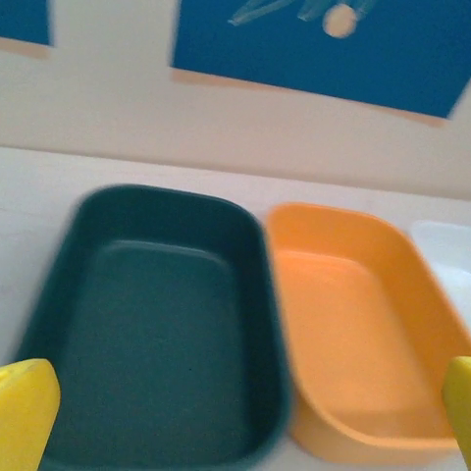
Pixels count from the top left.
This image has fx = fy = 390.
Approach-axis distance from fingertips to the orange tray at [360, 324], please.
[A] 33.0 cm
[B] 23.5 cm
B
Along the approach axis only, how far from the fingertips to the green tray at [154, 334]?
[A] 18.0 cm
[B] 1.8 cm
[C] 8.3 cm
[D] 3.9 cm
A
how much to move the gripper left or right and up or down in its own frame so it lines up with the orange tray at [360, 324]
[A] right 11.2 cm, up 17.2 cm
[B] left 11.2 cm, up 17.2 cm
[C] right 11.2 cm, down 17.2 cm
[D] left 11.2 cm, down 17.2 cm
C
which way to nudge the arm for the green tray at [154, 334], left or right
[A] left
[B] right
A
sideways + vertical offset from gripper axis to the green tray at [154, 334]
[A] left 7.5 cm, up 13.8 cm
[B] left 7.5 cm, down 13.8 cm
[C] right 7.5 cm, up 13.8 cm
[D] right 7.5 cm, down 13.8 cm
B
